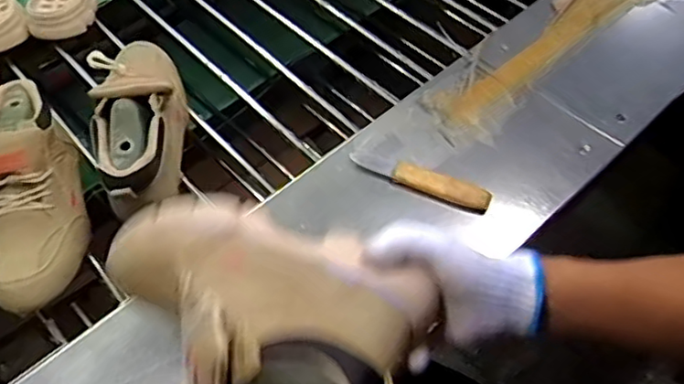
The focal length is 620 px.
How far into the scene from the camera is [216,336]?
431mm

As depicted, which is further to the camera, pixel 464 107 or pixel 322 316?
pixel 464 107

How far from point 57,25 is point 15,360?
1.568 feet

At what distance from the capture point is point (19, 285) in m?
0.61

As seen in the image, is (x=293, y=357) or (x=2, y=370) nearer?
(x=293, y=357)

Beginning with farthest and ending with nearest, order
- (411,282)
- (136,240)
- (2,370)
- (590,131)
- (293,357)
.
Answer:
(2,370) > (590,131) > (136,240) > (411,282) > (293,357)

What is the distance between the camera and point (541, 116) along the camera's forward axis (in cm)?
75.8

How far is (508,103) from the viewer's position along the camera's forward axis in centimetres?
76.6

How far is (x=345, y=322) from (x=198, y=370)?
0.11 meters

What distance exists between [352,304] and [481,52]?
0.49 metres

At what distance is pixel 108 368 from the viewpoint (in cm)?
59.1

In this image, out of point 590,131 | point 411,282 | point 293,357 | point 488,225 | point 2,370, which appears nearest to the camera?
point 293,357

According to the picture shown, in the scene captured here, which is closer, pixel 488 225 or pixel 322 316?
pixel 322 316

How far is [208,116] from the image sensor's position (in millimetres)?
1264

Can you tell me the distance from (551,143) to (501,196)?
11.5 centimetres

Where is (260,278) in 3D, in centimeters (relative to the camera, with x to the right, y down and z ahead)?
(-6.2, 6.5, 47.1)

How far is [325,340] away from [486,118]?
0.42 meters

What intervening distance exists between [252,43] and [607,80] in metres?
0.48

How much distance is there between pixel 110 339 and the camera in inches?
23.67

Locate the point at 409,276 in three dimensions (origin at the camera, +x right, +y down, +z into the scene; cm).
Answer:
(5.0, 6.3, 46.6)

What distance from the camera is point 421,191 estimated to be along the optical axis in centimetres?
69.5

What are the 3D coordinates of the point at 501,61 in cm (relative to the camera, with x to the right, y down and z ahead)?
(21.1, -17.2, 82.3)

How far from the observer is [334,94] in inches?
50.10
